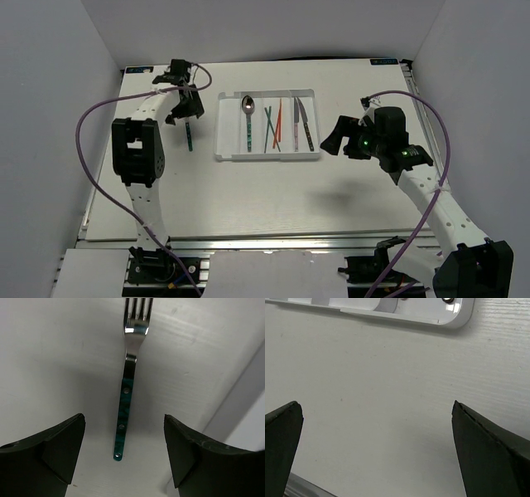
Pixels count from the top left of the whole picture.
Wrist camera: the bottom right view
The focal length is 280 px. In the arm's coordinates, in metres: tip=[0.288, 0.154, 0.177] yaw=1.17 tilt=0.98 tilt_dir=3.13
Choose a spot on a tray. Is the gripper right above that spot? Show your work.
Tray: pixel (467, 301)
Going straight down, the gripper lands at: (459, 392)
Gap right in the picture ≈ 0.013 m
Gap up in the picture ≈ 0.088 m
Picture right, in the arm's axes = (cos(yaw), sin(yaw)) = (cos(1.17), sin(1.17)) = (0.390, 0.921)
Picture up, in the arm's axes = (-sin(yaw), cos(yaw)) = (-0.921, 0.390)
Move = gap right × picture right + gap up × picture up = 0.013 × (0.390, 0.921) + 0.088 × (-0.921, 0.390) = (-0.076, 0.046) m
Goal = tip + move = (0.288, 0.154) + (-0.076, 0.046) = (0.212, 0.200) m
Distance to move = √((-0.076)² + 0.046²) = 0.089 m
Lined up (within 0.02 m)? 0.089 ≥ 0.02, so no
